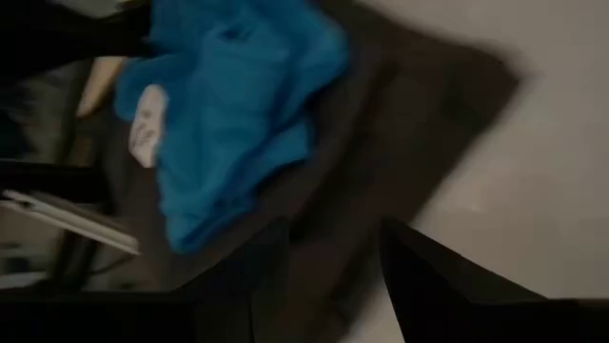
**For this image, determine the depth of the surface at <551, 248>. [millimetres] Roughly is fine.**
The depth is 150 mm.

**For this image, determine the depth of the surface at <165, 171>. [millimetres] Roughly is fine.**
The depth is 186 mm.

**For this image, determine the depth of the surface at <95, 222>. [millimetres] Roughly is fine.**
The depth is 313 mm.

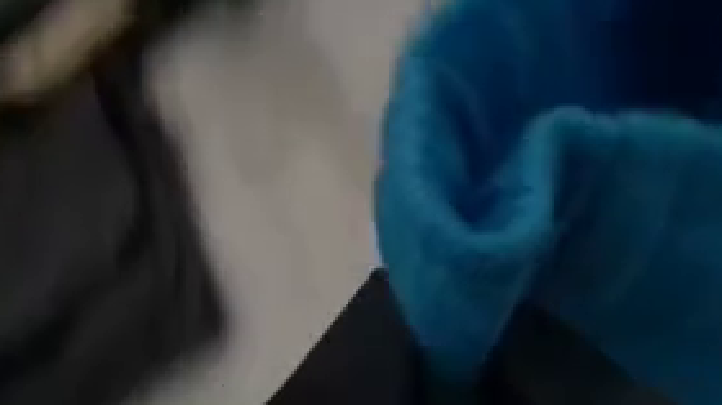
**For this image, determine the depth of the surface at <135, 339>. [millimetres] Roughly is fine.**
The depth is 459 mm.

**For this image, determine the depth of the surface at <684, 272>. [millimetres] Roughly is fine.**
The depth is 109 mm.

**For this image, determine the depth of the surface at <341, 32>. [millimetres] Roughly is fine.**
The depth is 561 mm.

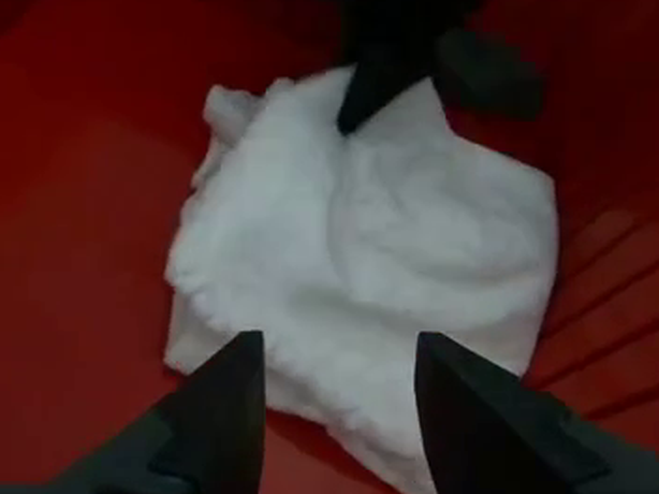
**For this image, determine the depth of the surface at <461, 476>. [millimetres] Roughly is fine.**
The depth is 85 mm.

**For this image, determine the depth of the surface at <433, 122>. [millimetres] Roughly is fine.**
The depth is 329 mm.

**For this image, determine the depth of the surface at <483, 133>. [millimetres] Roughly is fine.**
The depth is 387 mm.

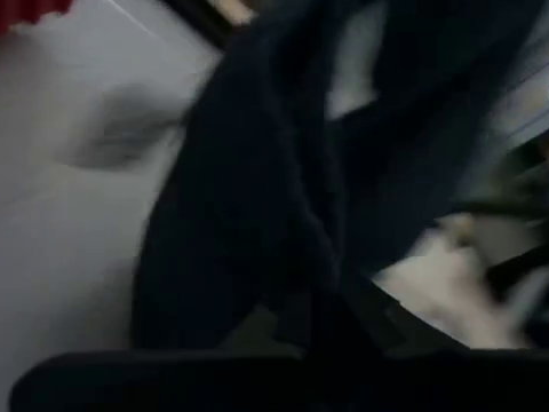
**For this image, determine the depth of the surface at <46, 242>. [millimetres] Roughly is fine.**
The depth is 224 mm.

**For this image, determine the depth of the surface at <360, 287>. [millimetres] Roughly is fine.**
The depth is 82 mm.

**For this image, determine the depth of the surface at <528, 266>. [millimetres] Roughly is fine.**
The depth is 554 mm.

